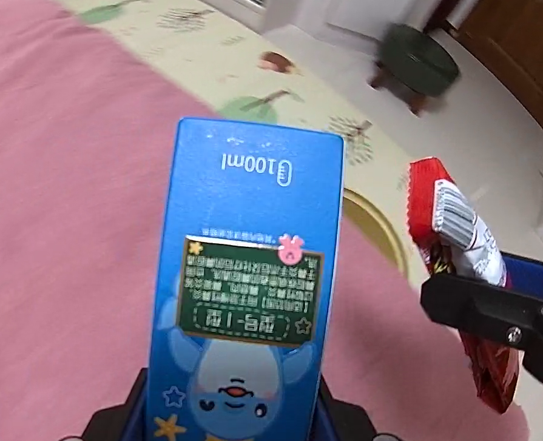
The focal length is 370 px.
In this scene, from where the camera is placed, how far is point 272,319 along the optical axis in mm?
92

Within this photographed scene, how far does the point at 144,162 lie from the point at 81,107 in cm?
8.8

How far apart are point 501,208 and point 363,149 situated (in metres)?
0.68

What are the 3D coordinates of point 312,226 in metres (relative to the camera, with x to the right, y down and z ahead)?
(0.010, 0.001, 0.097)

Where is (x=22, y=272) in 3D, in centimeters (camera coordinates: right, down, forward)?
(-16.4, 2.9, 20.6)

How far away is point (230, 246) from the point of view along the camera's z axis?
9.3 centimetres

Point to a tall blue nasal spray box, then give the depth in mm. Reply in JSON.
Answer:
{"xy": [240, 338], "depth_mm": 91}

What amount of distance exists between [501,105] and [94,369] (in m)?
2.32

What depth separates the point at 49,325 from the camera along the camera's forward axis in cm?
19.6

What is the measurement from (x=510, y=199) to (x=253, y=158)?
1.64 metres

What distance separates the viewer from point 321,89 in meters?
1.23

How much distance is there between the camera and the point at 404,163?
1.18 meters

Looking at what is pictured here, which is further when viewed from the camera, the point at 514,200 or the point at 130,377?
the point at 514,200

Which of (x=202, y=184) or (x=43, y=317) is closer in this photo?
(x=202, y=184)

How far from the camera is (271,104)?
3.615 feet

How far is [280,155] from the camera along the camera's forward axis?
0.322 ft

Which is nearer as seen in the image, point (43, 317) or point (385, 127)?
point (43, 317)

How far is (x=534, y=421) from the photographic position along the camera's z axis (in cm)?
91.3
